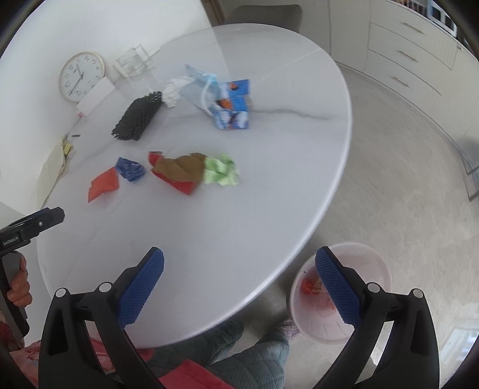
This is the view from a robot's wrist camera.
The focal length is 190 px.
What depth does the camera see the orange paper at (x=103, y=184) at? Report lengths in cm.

about 28.0 centimeters

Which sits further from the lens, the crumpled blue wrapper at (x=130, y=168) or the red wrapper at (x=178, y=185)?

the crumpled blue wrapper

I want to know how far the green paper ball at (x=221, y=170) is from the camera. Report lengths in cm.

about 21.6 centimeters

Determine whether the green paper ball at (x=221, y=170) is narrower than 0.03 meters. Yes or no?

no

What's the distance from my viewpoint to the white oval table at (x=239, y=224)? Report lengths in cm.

about 20.8 centimeters

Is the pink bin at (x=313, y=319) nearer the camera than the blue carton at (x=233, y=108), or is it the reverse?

the blue carton

